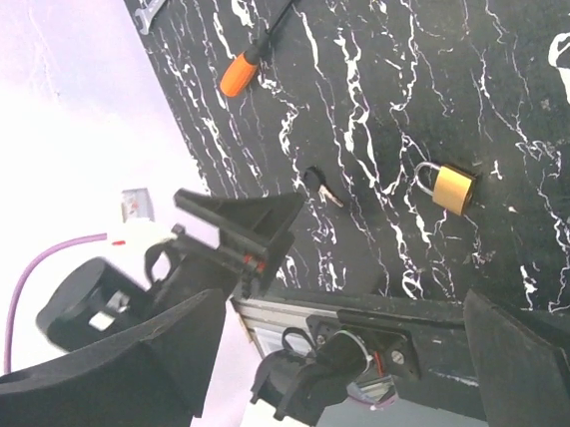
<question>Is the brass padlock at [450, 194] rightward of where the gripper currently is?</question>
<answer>Yes.</answer>
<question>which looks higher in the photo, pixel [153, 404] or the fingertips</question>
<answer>The fingertips.</answer>
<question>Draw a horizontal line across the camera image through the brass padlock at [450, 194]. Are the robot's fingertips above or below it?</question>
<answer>Below.</answer>
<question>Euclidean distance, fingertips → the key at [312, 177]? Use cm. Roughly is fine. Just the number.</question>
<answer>37</answer>
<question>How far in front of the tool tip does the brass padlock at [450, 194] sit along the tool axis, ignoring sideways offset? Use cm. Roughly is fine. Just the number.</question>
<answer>19</answer>
